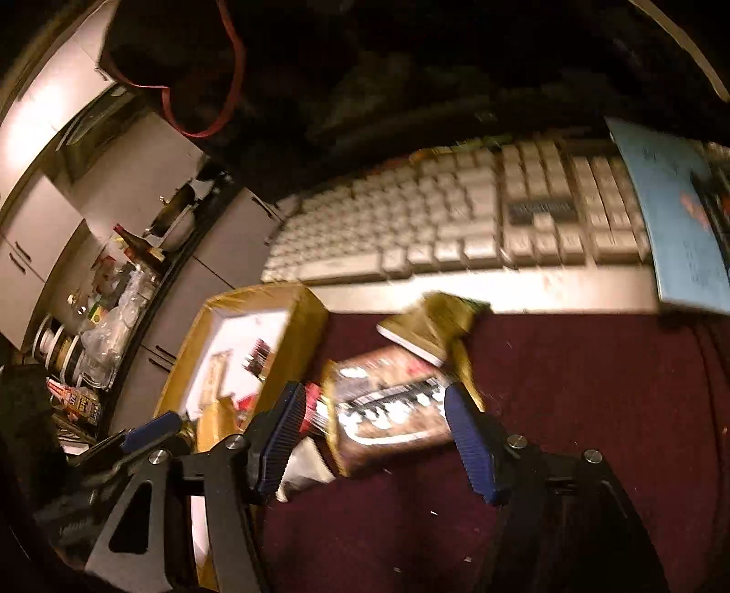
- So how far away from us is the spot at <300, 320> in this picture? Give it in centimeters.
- 23.6cm
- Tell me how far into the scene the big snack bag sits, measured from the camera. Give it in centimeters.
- 15.7cm
